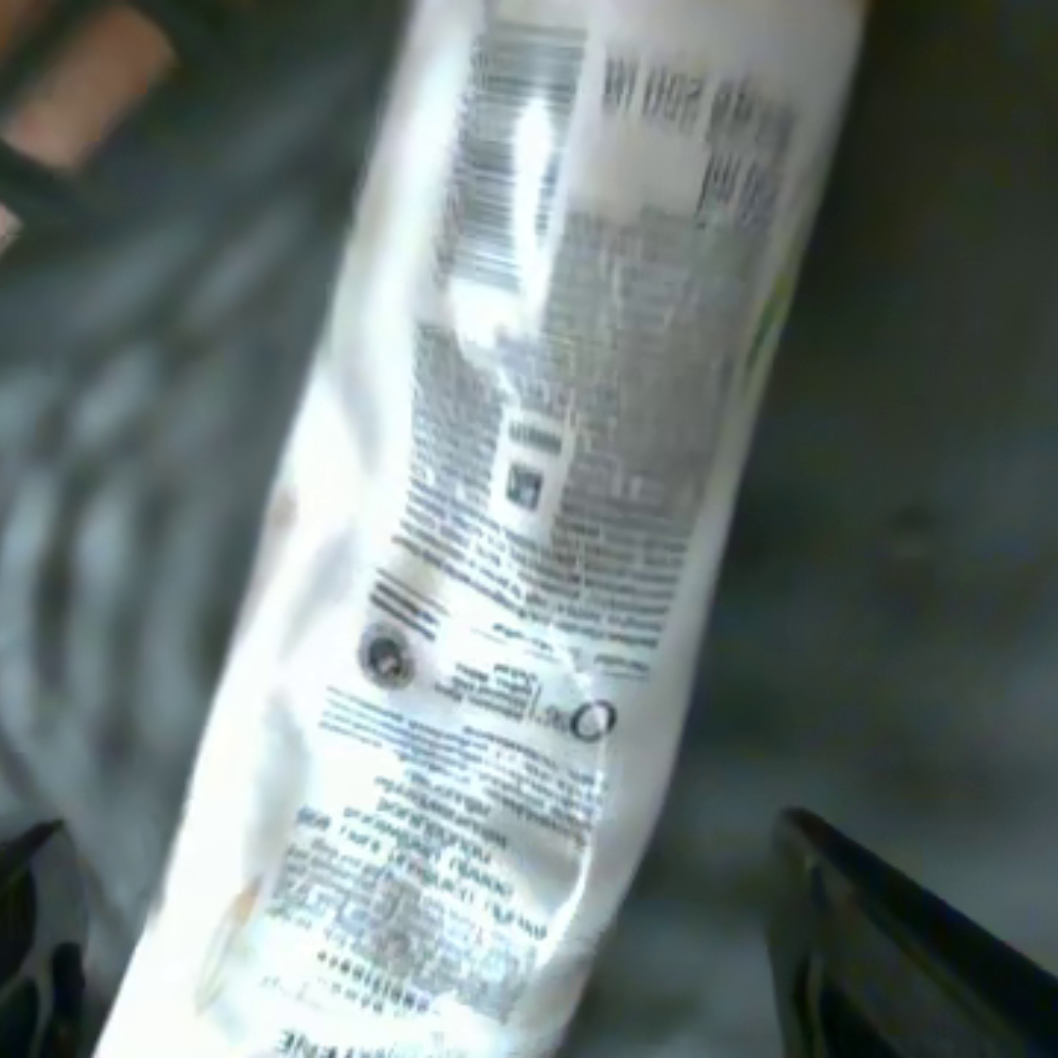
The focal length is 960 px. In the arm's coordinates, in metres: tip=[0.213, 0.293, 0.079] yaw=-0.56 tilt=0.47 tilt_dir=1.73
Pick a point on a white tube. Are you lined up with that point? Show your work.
White tube: pixel (439, 747)
Where the gripper would land: (485, 786)
Error right in the image ≈ -0.006 m
Error up in the image ≈ 0.004 m
Image right, in the arm's axes = (cos(yaw), sin(yaw)) = (cos(-0.56), sin(-0.56)) = (0.847, -0.531)
Image up, in the arm's axes = (-sin(yaw), cos(yaw)) = (0.531, 0.847)
Move = error right · image right + error up · image up = -0.006 · (0.847, -0.531) + 0.004 · (0.531, 0.847) = (-0.003, 0.007) m
Goal = tip + move = (0.213, 0.293) + (-0.003, 0.007) = (0.210, 0.300) m
Distance to move = √((-0.003)² + 0.007²) = 0.008 m
Lined up (within 0.02 m)? 0.008 < 0.02, so yes
